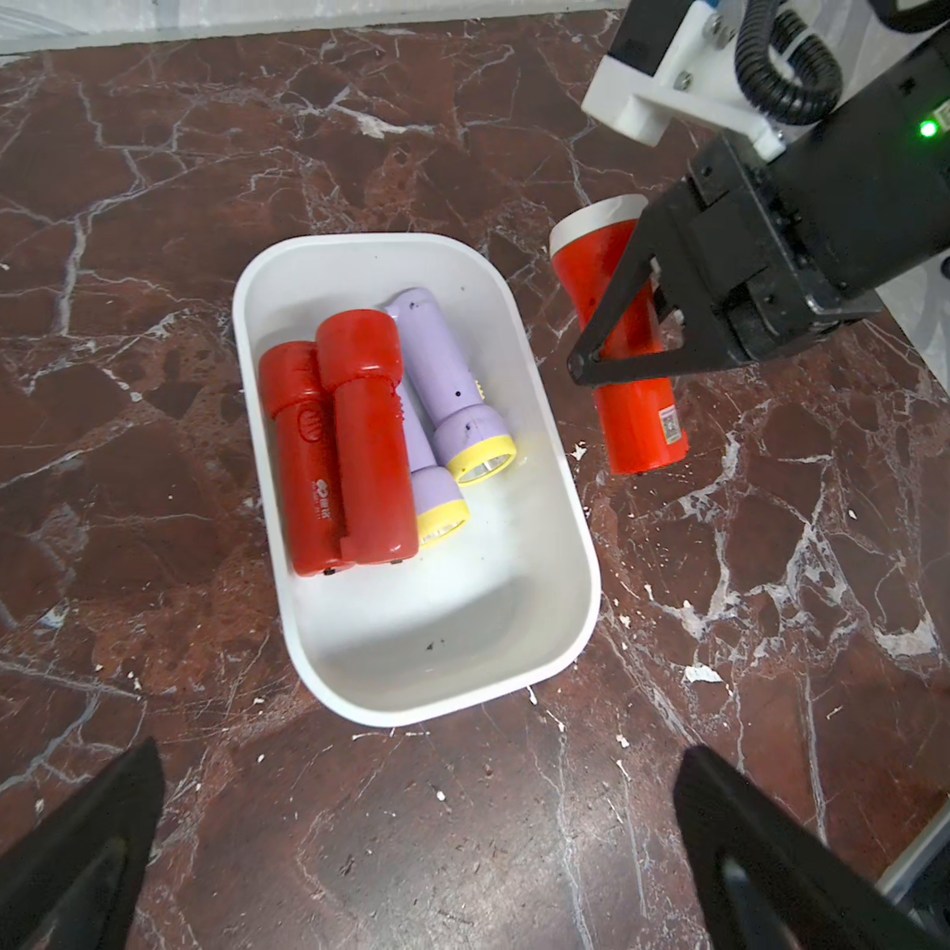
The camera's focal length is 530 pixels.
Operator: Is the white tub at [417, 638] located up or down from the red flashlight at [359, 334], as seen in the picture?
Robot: Down
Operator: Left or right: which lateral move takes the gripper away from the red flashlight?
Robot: Right
